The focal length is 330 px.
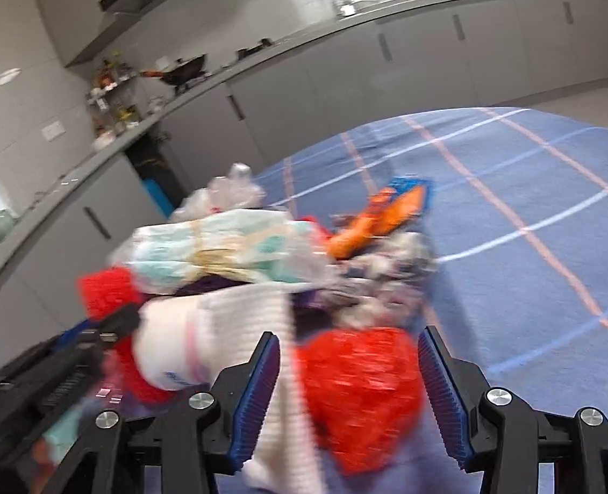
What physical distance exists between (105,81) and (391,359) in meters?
2.39

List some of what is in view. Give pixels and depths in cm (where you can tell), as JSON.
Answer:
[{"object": "orange wrapper", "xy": [392, 213], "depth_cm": 24.8}, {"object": "crumpled red plastic bag", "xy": [365, 395], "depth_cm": 12.8}, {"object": "paper towel", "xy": [260, 326]}]

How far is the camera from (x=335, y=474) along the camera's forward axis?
0.14 m

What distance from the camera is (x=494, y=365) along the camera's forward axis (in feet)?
0.46

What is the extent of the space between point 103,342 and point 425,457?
0.17m

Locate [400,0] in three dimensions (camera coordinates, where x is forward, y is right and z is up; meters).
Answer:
(1.631, 0.556, 1.586)

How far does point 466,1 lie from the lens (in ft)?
3.98

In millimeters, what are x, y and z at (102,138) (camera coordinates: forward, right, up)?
(1463, -1082, 569)

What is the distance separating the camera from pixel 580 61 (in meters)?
1.28

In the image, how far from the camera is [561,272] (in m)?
0.16

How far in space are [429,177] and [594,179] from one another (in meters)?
0.16

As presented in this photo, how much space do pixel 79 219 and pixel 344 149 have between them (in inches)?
38.06

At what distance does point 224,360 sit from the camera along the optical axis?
167mm

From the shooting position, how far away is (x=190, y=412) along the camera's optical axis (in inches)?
2.82

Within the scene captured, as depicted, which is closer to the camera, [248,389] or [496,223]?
[248,389]

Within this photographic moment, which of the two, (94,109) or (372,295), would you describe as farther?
(94,109)

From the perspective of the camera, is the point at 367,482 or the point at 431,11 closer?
the point at 367,482

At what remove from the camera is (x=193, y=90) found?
151.6cm
